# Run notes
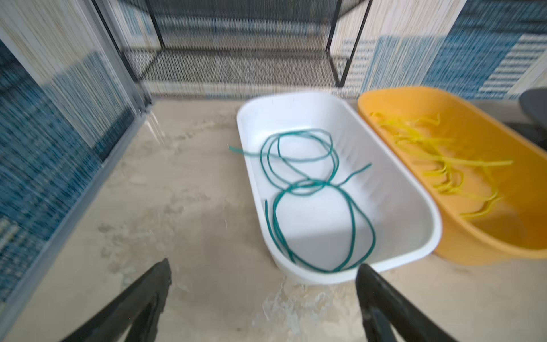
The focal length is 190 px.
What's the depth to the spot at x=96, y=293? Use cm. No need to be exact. The picture puts the spot at x=96, y=293 at a depth of 19 centimeters.
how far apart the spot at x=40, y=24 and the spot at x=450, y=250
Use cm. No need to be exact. The real-world distance between the spot at x=40, y=24 and the spot at x=450, y=250 is approximately 56 centimeters.
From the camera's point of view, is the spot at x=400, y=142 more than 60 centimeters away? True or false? False
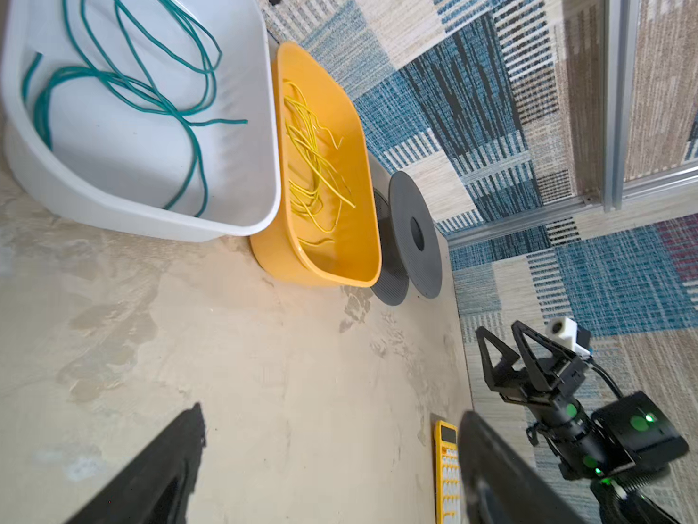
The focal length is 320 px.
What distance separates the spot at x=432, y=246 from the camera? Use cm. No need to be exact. The z-distance from the camera to the spot at x=432, y=246 is 57 centimeters.
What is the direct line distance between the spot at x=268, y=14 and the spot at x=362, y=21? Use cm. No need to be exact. The spot at x=362, y=21 lies at a distance from the spot at x=268, y=14 of about 14 centimeters.
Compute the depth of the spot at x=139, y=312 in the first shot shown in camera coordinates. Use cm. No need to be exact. The camera depth at the spot at x=139, y=312 in the first shot shown is 7 centimeters.
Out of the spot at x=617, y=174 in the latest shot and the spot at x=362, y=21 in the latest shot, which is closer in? Between the spot at x=617, y=174 in the latest shot and the spot at x=362, y=21 in the latest shot, the one closer to the camera is the spot at x=362, y=21 in the latest shot.
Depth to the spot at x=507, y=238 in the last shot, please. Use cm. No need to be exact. The estimated depth of the spot at x=507, y=238 in the last shot from the camera is 92 centimeters.
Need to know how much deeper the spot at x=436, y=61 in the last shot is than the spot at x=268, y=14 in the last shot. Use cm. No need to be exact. Relative to the camera, the spot at x=436, y=61 in the last shot is deeper than the spot at x=268, y=14 in the last shot by 8 centimeters.
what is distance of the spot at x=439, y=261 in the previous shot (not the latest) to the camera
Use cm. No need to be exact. From the lens, the spot at x=439, y=261 in the previous shot (not the latest) is about 21 centimeters away.
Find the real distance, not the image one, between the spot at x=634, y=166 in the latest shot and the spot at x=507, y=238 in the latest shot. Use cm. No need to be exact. The real-world distance between the spot at x=634, y=166 in the latest shot and the spot at x=507, y=238 in the latest shot is approximately 29 centimeters.
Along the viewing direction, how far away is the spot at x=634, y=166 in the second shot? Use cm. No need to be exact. The spot at x=634, y=166 in the second shot lies at roughly 72 centimeters from the camera.
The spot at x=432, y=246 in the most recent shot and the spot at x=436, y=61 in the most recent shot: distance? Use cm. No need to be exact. The distance from the spot at x=432, y=246 in the most recent shot to the spot at x=436, y=61 in the most recent shot is 28 centimeters.
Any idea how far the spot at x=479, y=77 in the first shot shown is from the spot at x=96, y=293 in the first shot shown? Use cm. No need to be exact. Taking depth into account, the spot at x=479, y=77 in the first shot shown and the spot at x=96, y=293 in the first shot shown are 75 centimeters apart.
